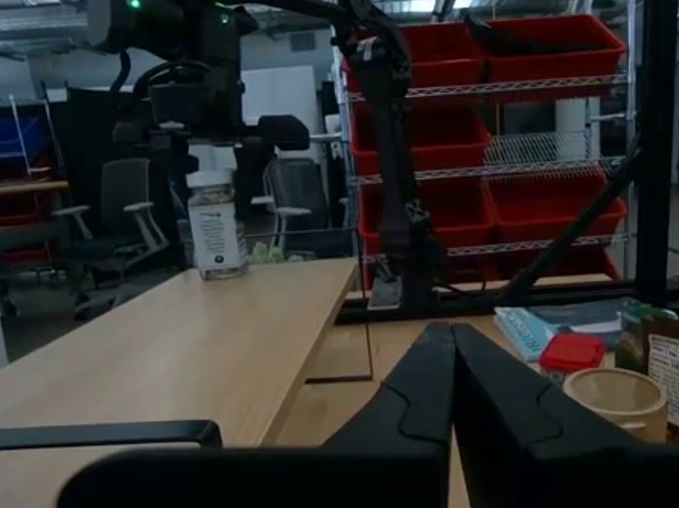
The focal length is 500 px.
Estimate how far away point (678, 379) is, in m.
0.365
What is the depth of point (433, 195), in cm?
216.2
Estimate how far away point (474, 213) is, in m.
2.189
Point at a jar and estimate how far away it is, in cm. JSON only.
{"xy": [216, 228], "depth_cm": 48.6}
